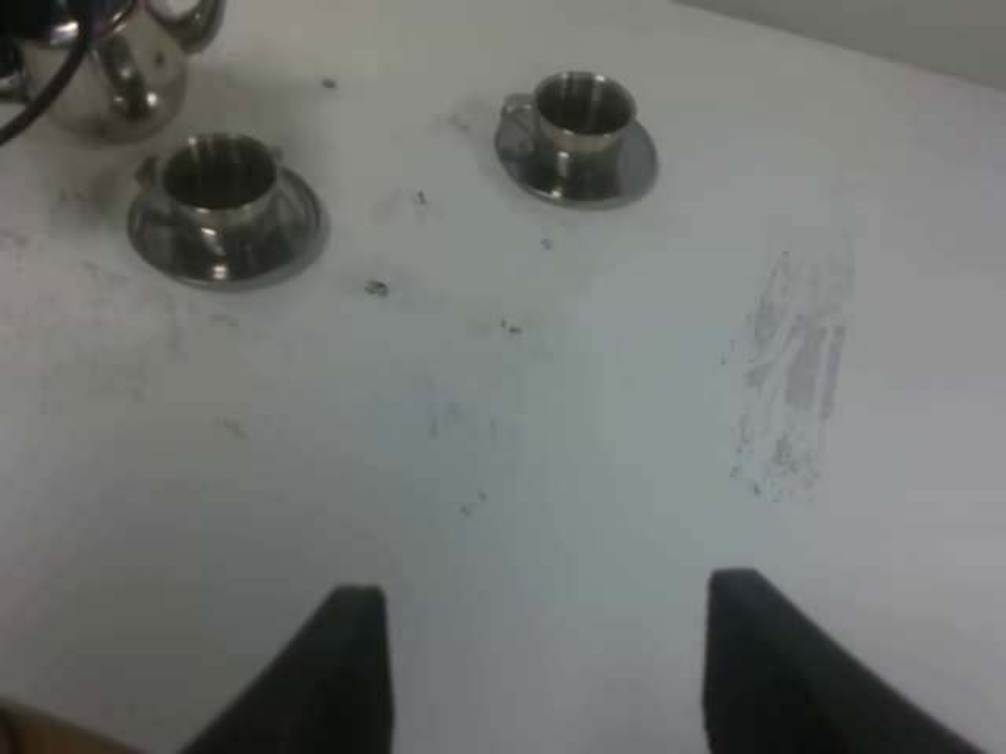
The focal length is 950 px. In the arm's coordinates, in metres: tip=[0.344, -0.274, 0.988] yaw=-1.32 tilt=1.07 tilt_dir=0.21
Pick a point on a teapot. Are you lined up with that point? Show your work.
Teapot: at (123, 93)
Spot straight below the gripper: below the picture
Offset right in the picture ≈ -0.159 m
Offset up in the picture ≈ 0.345 m
Picture right, in the arm's axes = (cos(yaw), sin(yaw)) = (cos(-1.32), sin(-1.32)) = (0.248, -0.969)
Picture up, in the arm's axes = (-sin(yaw), cos(yaw)) = (0.969, 0.248)
Move = offset right * picture right + offset up * picture up = -0.159 * (0.248, -0.969) + 0.345 * (0.969, 0.248) = (0.295, 0.240) m
Goal = tip + move = (0.344, -0.274) + (0.295, 0.240) = (0.639, -0.034) m
Length of the move = sqrt(0.295^2 + 0.240^2) = 0.380 m
Lined up (within 0.02 m)? 0.380 >= 0.02, so no
